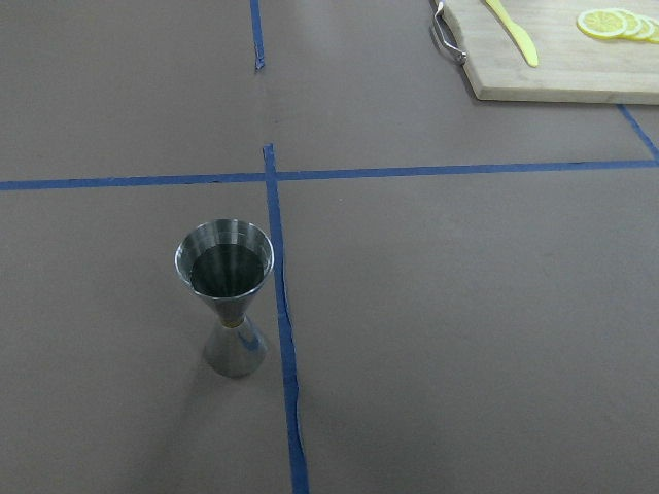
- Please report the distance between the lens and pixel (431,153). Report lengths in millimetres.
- Pixel (431,153) is at a depth of 464 millimetres.
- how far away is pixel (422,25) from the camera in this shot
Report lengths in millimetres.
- Pixel (422,25) has a depth from the camera of 594 millimetres.
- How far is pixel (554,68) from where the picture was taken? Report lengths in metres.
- Relative to the camera, pixel (554,68) sits at a depth of 0.537 metres.
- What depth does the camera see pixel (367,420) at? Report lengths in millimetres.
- Relative to the camera, pixel (367,420) sits at a depth of 313 millimetres.
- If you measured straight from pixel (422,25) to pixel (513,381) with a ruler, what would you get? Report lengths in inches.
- The segment joining pixel (422,25) and pixel (513,381) has a length of 17.8 inches.
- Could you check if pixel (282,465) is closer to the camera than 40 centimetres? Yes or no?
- Yes.
